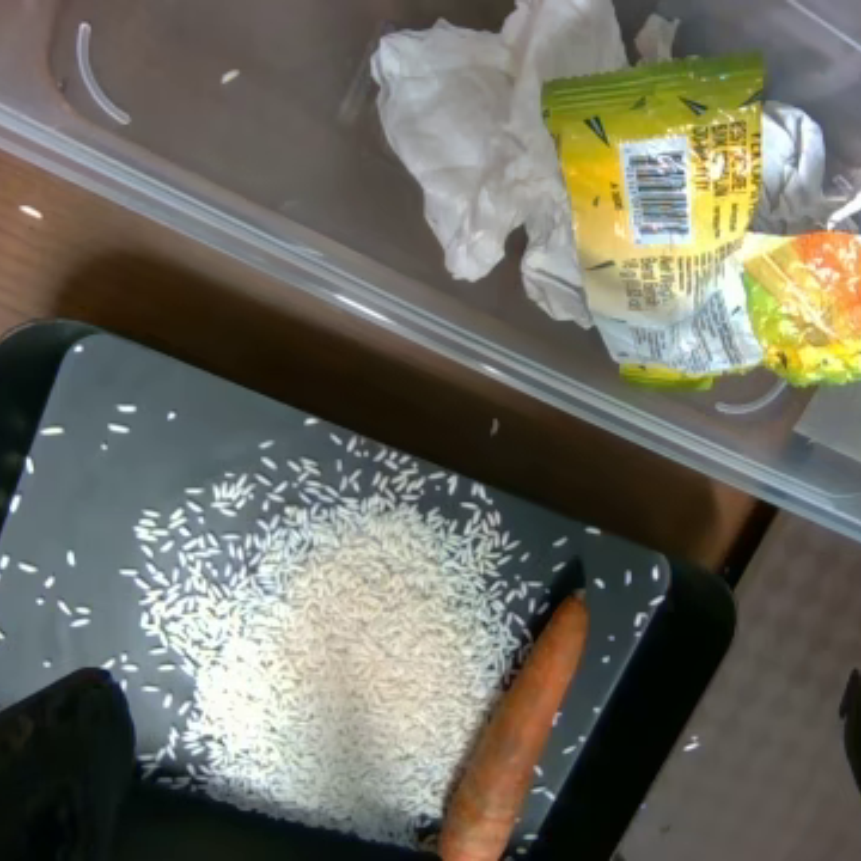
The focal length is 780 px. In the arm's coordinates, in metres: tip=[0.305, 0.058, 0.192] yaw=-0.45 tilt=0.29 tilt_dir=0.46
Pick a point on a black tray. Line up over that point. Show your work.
Black tray: at (63, 369)
Spot straight below the gripper: (380, 400)
Gap right in the image ~ -0.109 m
Gap up in the image ~ 0.014 m
Image right, in the arm's axes = (cos(yaw), sin(yaw)) = (cos(-0.45), sin(-0.45)) = (0.900, -0.435)
Image up, in the arm's axes = (-sin(yaw), cos(yaw)) = (0.435, 0.900)
Move = gap right * image right + gap up * image up = -0.109 * (0.900, -0.435) + 0.014 * (0.435, 0.900) = (-0.092, 0.060) m
Goal = tip + move = (0.305, 0.058) + (-0.092, 0.060) = (0.213, 0.118) m
Length of the move = sqrt((-0.092)**2 + 0.060**2) = 0.110 m
Lined up to begin with (within 0.02 m)? 0.110 >= 0.02, so no
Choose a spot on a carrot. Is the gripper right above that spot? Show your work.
Carrot: at (501, 768)
Spot straight below the gripper: (380, 400)
Gap right in the image ~ 0.045 m
Gap up in the image ~ -0.147 m
Image right, in the arm's axes = (cos(yaw), sin(yaw)) = (cos(-0.45), sin(-0.45)) = (0.900, -0.435)
Image up, in the arm's axes = (-sin(yaw), cos(yaw)) = (0.435, 0.900)
Move = gap right * image right + gap up * image up = 0.045 * (0.900, -0.435) + (-0.147) * (0.435, 0.900) = (-0.023, -0.152) m
Goal = tip + move = (0.305, 0.058) + (-0.023, -0.152) = (0.282, -0.094) m
Length of the move = sqrt((-0.023)**2 + (-0.152)**2) = 0.154 m
Lined up (within 0.02 m)? 0.154 >= 0.02, so no
